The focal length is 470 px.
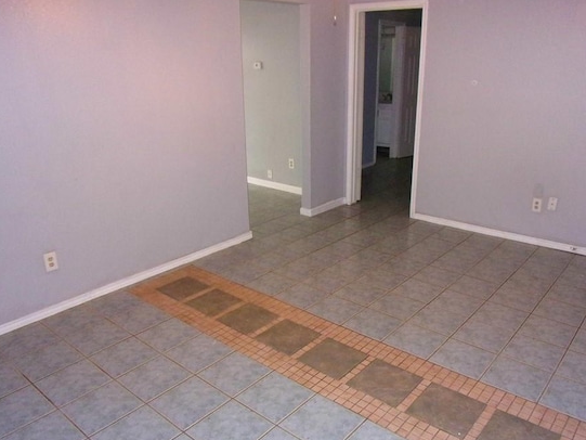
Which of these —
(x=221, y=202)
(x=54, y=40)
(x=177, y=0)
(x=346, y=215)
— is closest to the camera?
(x=54, y=40)

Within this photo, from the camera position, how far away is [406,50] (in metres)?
7.27

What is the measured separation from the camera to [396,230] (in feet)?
14.9

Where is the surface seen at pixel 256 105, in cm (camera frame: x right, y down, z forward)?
(-45, -140, 583)

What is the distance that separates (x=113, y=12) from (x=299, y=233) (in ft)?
7.77

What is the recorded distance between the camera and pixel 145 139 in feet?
11.1

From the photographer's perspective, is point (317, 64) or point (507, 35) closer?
point (507, 35)

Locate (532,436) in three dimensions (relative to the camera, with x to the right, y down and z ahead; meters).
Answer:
(1.05, 0.94, 2.00)

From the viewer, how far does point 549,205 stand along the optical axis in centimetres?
398

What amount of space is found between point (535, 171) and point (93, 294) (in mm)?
3643

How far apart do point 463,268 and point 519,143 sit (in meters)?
1.25

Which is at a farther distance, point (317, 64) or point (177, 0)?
point (317, 64)

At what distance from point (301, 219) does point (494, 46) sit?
93.1 inches

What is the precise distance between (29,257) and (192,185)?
1.27 meters

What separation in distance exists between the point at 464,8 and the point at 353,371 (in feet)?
10.7

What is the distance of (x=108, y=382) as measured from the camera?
95.2 inches

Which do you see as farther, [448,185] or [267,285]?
[448,185]

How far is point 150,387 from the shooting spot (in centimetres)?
237

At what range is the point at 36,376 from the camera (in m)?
2.47

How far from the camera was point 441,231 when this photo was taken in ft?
14.8

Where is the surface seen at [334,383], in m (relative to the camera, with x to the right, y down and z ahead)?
(0.21, 0.83, 2.38)

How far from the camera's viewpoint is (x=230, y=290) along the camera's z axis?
338cm

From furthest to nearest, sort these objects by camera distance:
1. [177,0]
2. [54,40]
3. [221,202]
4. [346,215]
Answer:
[346,215], [221,202], [177,0], [54,40]
